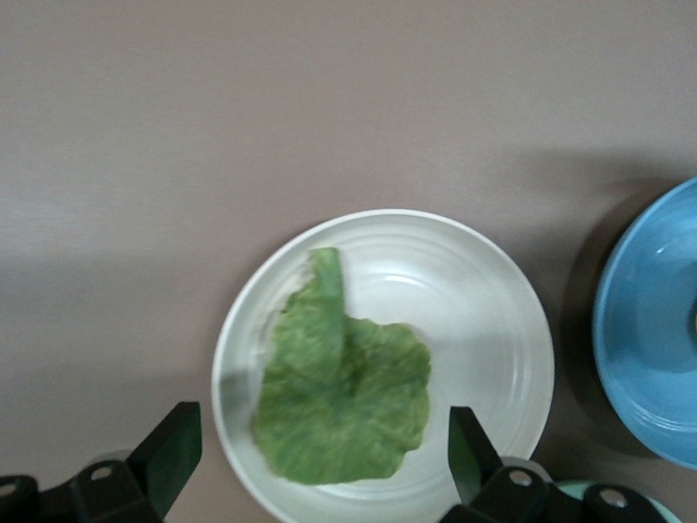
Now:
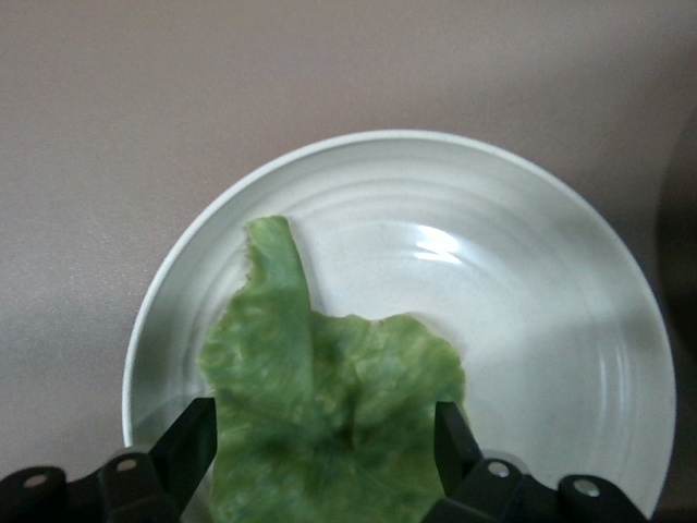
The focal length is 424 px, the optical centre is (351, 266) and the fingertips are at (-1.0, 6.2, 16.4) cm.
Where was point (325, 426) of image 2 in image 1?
[339, 388]
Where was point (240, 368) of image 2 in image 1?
[298, 344]
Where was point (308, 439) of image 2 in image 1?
[328, 395]
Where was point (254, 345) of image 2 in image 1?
[309, 330]
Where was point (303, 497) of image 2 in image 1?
[319, 430]
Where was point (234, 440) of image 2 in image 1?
[275, 390]
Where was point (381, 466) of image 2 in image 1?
[371, 418]
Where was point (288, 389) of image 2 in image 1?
[325, 361]
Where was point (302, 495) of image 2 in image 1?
[319, 428]
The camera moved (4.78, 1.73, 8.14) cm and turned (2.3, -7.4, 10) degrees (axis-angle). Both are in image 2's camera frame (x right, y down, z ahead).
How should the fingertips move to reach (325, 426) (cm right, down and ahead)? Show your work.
Same point in image 1: (339, 388)
Lens distortion: small
Corrected for the turn = (339, 388) rotated by (-2.3, 7.4, -10) degrees = (417, 403)
Parallax in x = 417 - 325 = 92 px
Pixels from centre = 417 - 351 = 66 px
Depth = (focal length * move right - pixels from centre * move ahead) / parallax = (424 * 4.78 - 66 * 8.14) / 92 = (2026.72 - 537.24) / 92 = 1489.48 / 92 = 16.2 cm
Right of the camera = (x - centre x) * depth / focal length = (325 - 351) * 16.2 / 424 = -1.0 cm
Down from the camera = (y - centre y) * depth / focal length = (426 - 266) * 16.2 / 424 = 6.1 cm
Offset = (right, down, depth) - fingertips = (-1.0, 6.1, 16.2) - (-1.0, 6.2, 16.4) = (0.0, -0.1, -0.2) cm
Would closing now pinch that exact spot? yes
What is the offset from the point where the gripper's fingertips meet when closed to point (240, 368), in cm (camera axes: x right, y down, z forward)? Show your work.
Same point in image 1: (298, 344)
Lens distortion: small
Corrected for the turn = (298, 344) rotated by (-2.3, 7.4, -10) degrees = (368, 364)
Parallax in x = 368 - 240 = 128 px
Pixels from centre = 368 - 351 = 17 px
Depth = (focal length * move right - pixels from centre * move ahead) / parallax = (424 * 4.78 - 17 * 8.14) / 128 = (2026.72 - 138.38) / 128 = 1888.34 / 128 = 14.8 cm
Right of the camera = (x - centre x) * depth / focal length = (240 - 351) * 14.8 / 424 = -3.9 cm
Down from the camera = (y - centre y) * depth / focal length = (368 - 266) * 14.8 / 424 = 3.6 cm
Offset = (right, down, depth) - fingertips = (-3.9, 3.6, 14.8) - (-1.0, 6.2, 16.4) = (-2.9, -2.6, -1.6) cm
Would closing now pinch that exact spot? no
